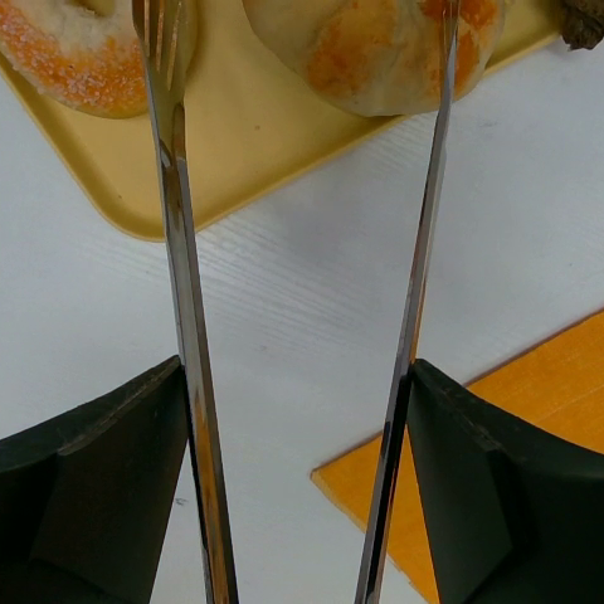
Input: If a robot misplaced the round bun near (368, 50) onto the sugared doughnut near (59, 57)'s location, which direction in the image fixes it, left or right?
Output: Right.
Input: Taking error as where the robot ended minus where it should be, in image x increasing rightward: if it should be at the round bun near (368, 50) but ended at the sugared doughnut near (59, 57), is the error positive or negative?
Output: Negative.
